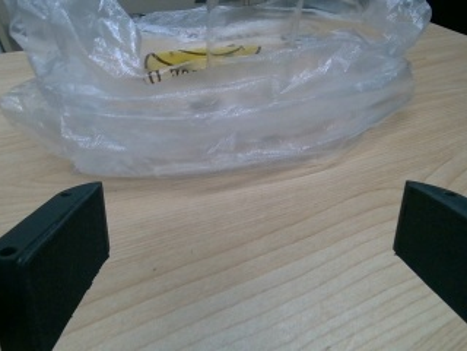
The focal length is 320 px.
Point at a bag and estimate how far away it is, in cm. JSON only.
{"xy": [213, 95], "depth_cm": 19.2}
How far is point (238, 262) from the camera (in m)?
0.176
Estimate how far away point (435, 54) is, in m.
0.409
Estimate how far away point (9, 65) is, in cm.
34.2
